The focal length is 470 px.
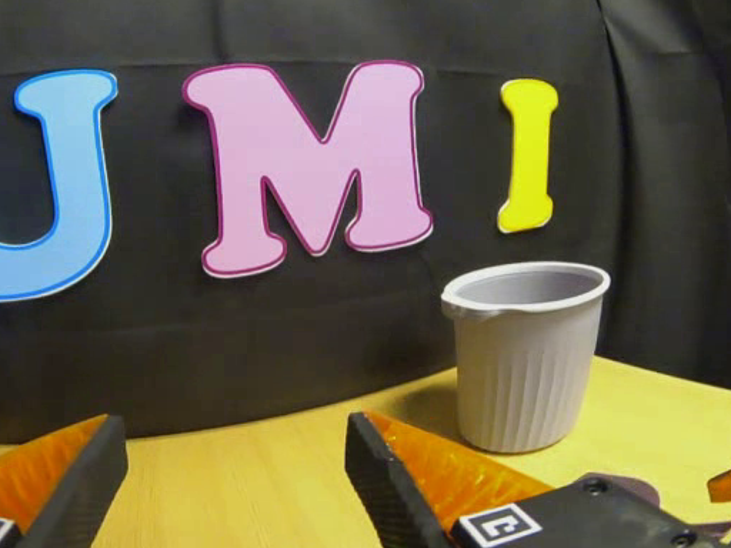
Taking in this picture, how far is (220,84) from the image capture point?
47.5cm

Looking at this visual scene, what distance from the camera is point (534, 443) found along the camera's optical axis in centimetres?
55.3

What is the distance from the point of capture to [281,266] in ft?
1.944

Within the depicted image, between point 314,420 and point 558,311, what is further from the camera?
point 314,420

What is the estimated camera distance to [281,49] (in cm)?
49.9

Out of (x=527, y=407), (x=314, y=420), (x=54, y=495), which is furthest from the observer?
(x=314, y=420)

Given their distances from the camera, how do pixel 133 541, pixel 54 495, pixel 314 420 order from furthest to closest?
1. pixel 314 420
2. pixel 133 541
3. pixel 54 495

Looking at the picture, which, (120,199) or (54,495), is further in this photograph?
(120,199)

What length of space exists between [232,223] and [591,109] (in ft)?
2.568

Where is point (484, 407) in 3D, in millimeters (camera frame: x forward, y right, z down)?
(566, 165, 196)

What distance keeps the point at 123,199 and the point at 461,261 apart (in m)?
0.517

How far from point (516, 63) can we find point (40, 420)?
3.255 ft

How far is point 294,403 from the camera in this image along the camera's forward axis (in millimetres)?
681

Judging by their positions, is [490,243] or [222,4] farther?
[490,243]

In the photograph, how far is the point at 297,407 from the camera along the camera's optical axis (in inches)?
27.54

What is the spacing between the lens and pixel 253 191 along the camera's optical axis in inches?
21.05

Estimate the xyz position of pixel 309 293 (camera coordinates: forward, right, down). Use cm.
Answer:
(62.2, -7.6, 3.0)

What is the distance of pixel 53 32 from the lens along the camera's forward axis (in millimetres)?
356

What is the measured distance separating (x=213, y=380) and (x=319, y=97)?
457 millimetres

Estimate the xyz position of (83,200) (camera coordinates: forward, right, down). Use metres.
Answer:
(0.430, -0.310, -0.089)

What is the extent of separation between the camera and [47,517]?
71 mm

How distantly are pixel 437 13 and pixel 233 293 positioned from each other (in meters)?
0.567

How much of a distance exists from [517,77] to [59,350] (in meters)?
0.855
